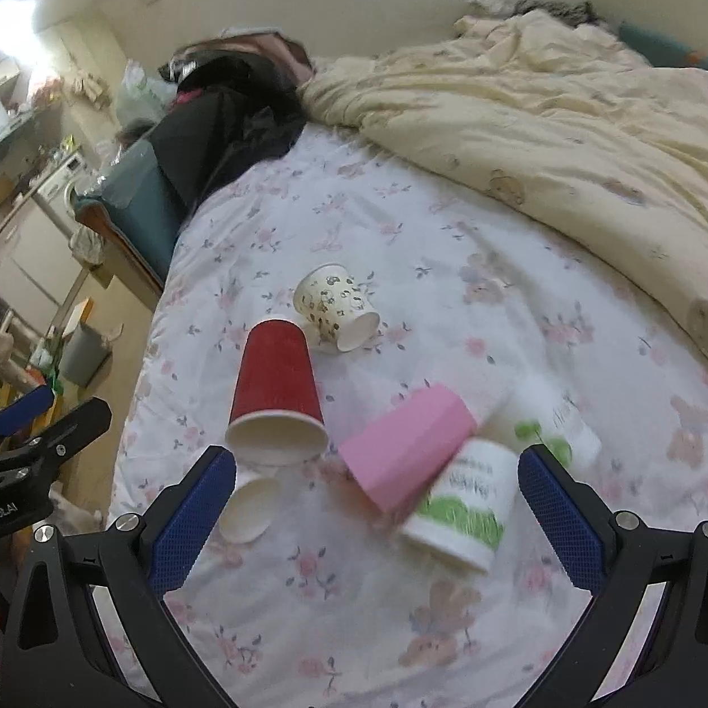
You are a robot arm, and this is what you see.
Operator: width of the yellow cartoon-print paper cup near x=329, y=297?
(A) 1.5 inches
(B) 5.3 inches
(C) 2.3 inches
(D) 3.5 inches
Robot: C
Operator: How long would the yellow cartoon-print paper cup near x=329, y=297 be if I held it up to a ruler?
(A) 1.8 inches
(B) 3.5 inches
(C) 13.3 inches
(D) 6.9 inches
Robot: B
Operator: hey which is further back, the yellow cartoon-print paper cup near x=329, y=297 or the floral bedsheet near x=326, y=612
(A) the floral bedsheet
(B) the yellow cartoon-print paper cup
Robot: B
